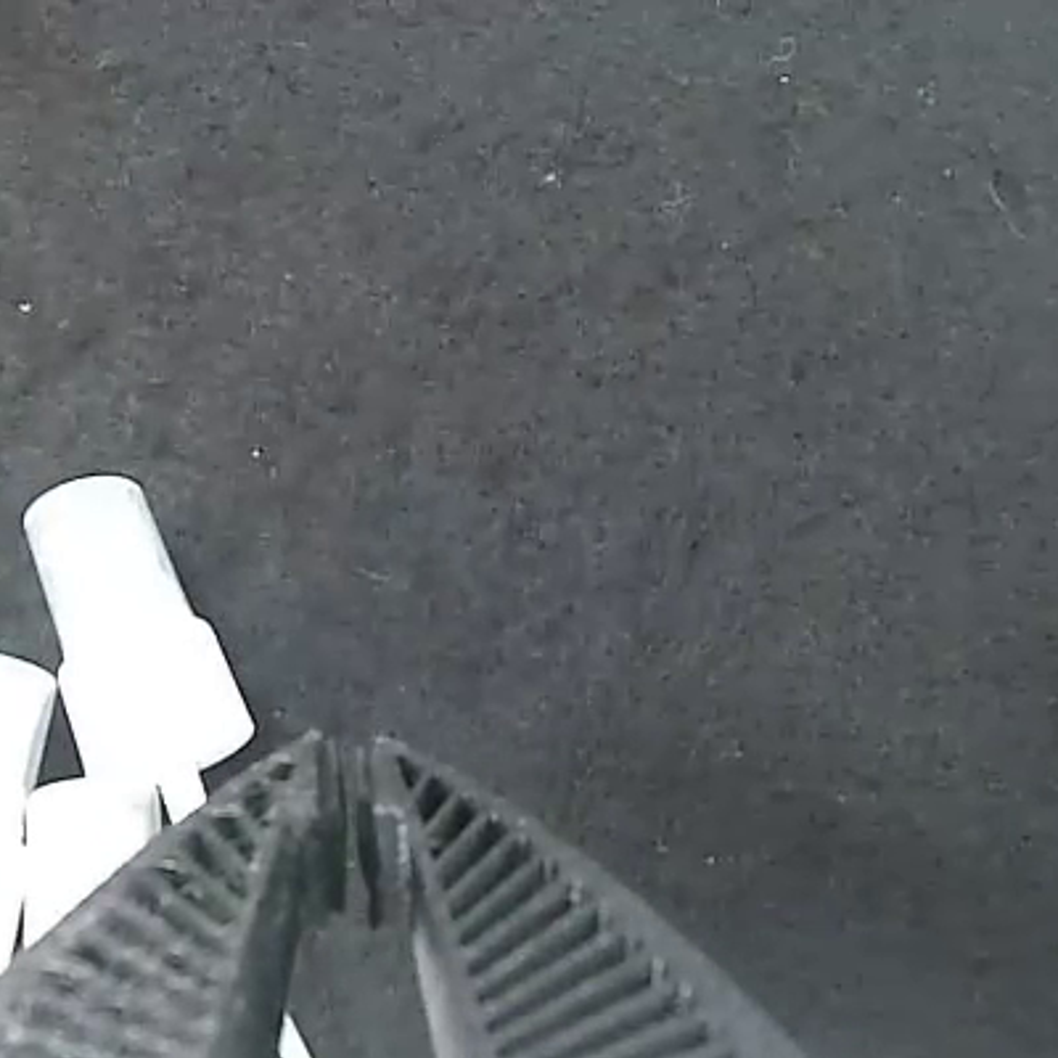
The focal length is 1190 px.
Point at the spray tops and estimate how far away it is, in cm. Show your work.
Location: (130, 622)
Edges: (59, 669), (205, 621)
Apparent size = sqrt((205 - 59)^2 + (669 - 621)^2) = 154 px
Real size ≈ 2.0 cm
Depth = focal length * real size / apparent size = 1190 * 2.0 / 154 = 15.5 cm
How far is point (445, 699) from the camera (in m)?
0.17
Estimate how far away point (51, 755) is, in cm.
16.7
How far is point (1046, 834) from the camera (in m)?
0.16
